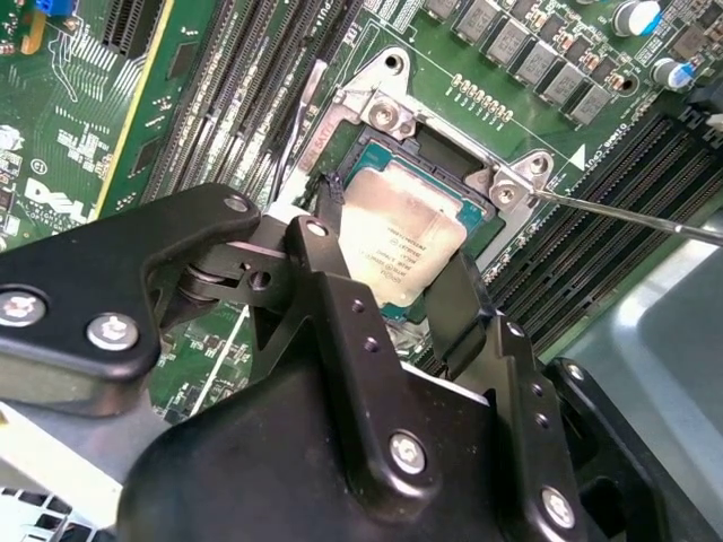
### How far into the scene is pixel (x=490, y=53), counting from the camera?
That's 123 mm.

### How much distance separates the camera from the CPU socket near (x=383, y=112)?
Estimated at 133 mm.

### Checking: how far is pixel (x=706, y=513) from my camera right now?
Approximately 117 mm.

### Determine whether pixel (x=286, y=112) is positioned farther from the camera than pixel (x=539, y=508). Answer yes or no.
yes

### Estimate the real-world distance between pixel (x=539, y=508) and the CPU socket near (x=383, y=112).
About 108 mm.

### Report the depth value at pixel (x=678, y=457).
128 mm from the camera.

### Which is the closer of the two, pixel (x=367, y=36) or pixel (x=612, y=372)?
Pixel (x=367, y=36) is the nearer one.

